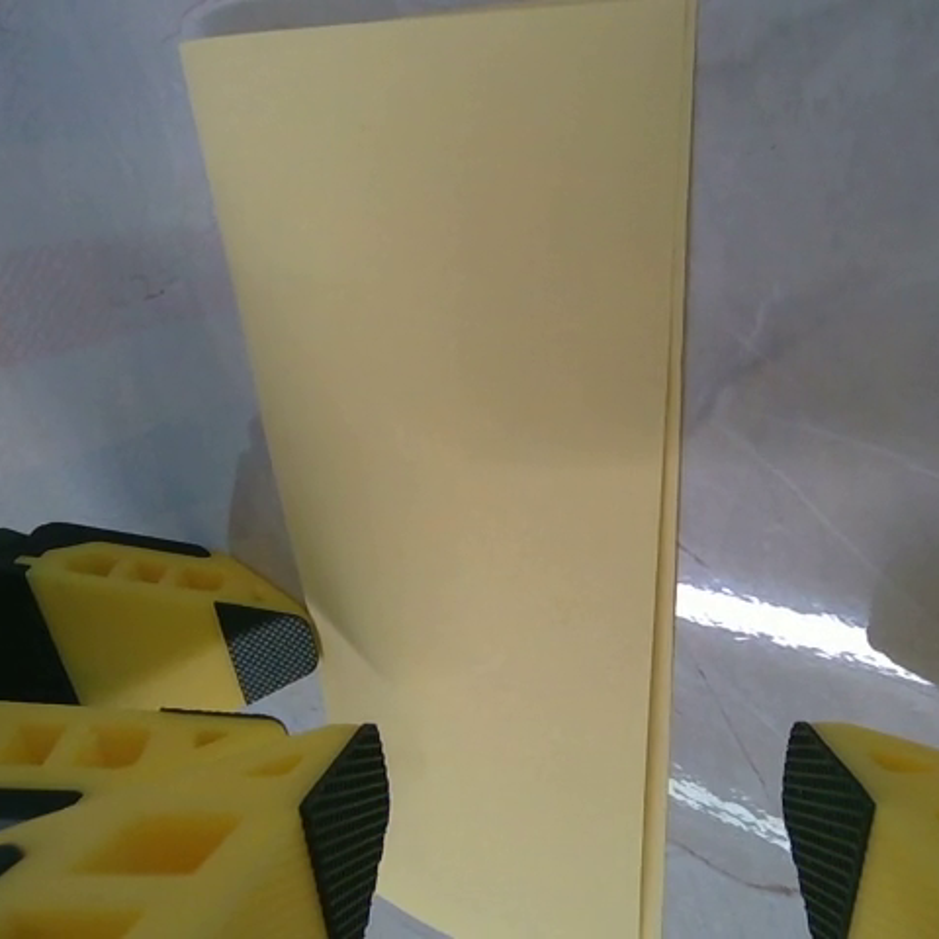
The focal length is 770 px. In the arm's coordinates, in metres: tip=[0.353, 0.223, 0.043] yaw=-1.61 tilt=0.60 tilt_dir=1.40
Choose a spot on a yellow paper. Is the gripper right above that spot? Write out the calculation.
Yellow paper: at (448, 190)
Where the gripper would land: (701, 634)
Error right in the picture ≈ -0.044 m
Error up in the picture ≈ 0.063 m
Picture right, in the arm's axes = (cos(yaw), sin(yaw)) = (cos(-1.61), sin(-1.61)) = (-0.039, -0.999)
Picture up, in the arm's axes = (-sin(yaw), cos(yaw)) = (0.999, -0.039)
Move = error right × picture right + error up × picture up = -0.044 × (-0.039, -0.999) + 0.063 × (0.999, -0.039) = (0.065, 0.041) m
New position = tip + move = (0.353, 0.223) + (0.065, 0.041) = (0.418, 0.264) m
Length of the move = √(0.065² + 0.041²) = 0.077 m
Lined up (within 0.02 m)? 0.077 ≥ 0.02, so no
